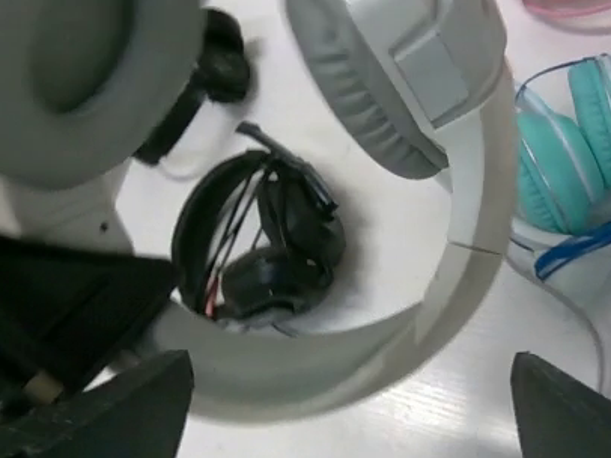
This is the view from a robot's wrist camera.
(1) Pulling the ear cup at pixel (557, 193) toward the side edge of the photo it's farthest from: left or right?
Solution: left
(2) For the ear cup to stay on its side of the gripper but get farther away, must it move left or right in the camera's view?
Solution: right
